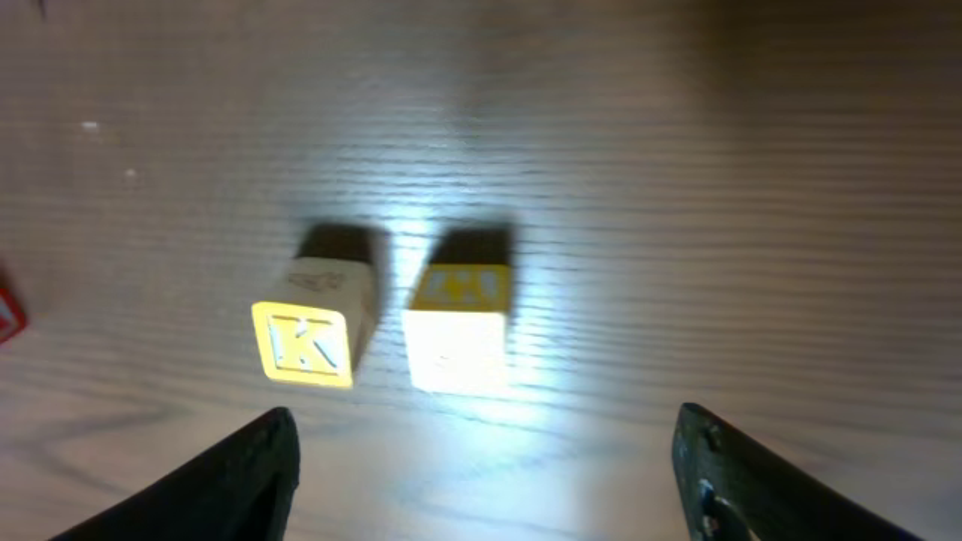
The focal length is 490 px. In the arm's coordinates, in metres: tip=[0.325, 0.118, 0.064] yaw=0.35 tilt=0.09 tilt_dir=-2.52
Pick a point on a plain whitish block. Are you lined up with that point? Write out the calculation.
Plain whitish block: pixel (456, 314)
Spot straight below the gripper: (493, 315)
Gap right in the picture: about -0.011 m
Gap up in the picture: about 0.000 m
Picture right, in the arm's axes = (cos(yaw), sin(yaw)) = (cos(0.35), sin(0.35)) = (0.939, 0.343)
Picture up, in the arm's axes = (-sin(yaw), cos(yaw)) = (-0.343, 0.939)
Move = gap right * picture right + gap up * picture up = -0.011 * (0.939, 0.343) + 0.000 * (-0.343, 0.939) = (-0.010, -0.004) m
New position = tip + move = (0.325, 0.118) + (-0.010, -0.004) = (0.315, 0.114) m
Length of the move = sqrt((-0.010)^2 + (-0.004)^2) = 0.011 m
Lined up (within 0.02 m)? 0.011 < 0.02, so yes
